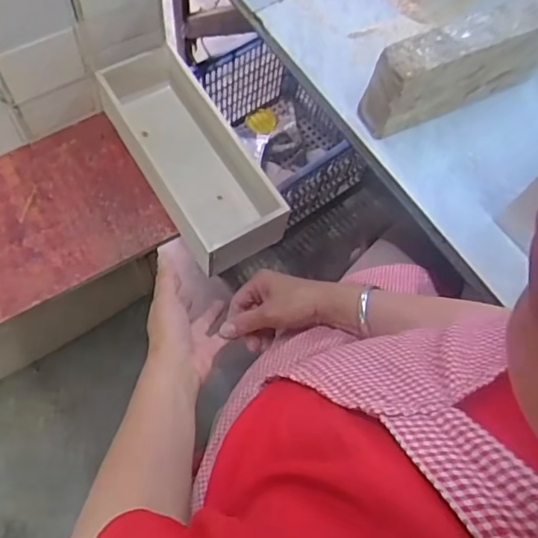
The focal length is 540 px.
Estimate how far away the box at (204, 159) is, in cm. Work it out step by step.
Edges: (134, 56), (256, 253)
True size ≈ 34.0 cm
Size in the image = sqrt((256 - 134)^2 + (253 - 56)^2) = 232 px
Distance = focal length * true size / size in the image = 540 * 34.0 / 232 = 79.1 cm
